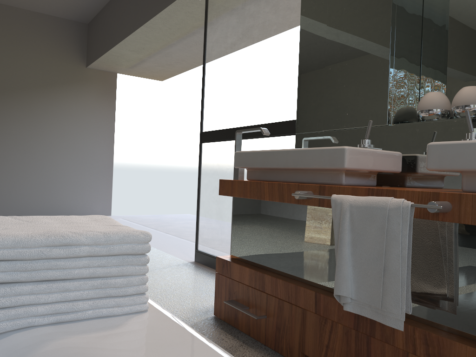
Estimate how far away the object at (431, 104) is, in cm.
177.2
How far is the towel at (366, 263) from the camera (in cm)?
126.3
